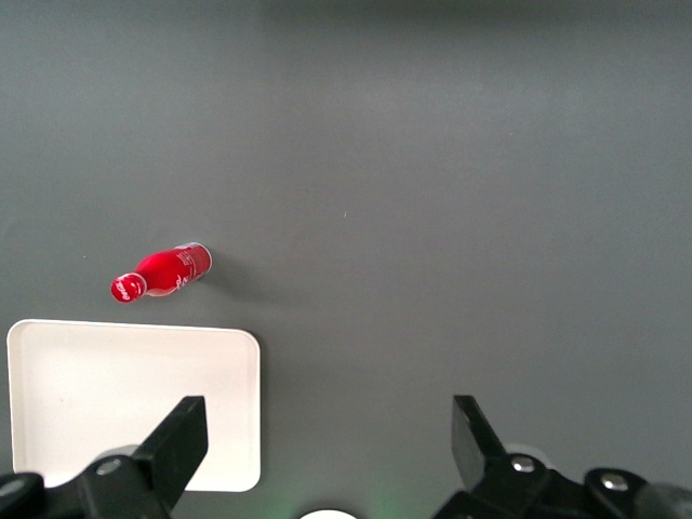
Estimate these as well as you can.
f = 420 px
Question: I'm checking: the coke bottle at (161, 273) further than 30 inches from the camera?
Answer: nope

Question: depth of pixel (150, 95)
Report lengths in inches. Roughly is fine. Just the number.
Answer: 22

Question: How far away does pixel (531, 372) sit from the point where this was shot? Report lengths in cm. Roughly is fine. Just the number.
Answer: 63

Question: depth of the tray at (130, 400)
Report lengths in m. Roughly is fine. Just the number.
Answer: 0.63

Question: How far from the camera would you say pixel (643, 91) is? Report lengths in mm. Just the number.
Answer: 574

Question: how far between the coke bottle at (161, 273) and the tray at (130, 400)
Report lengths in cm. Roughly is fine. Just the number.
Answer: 28

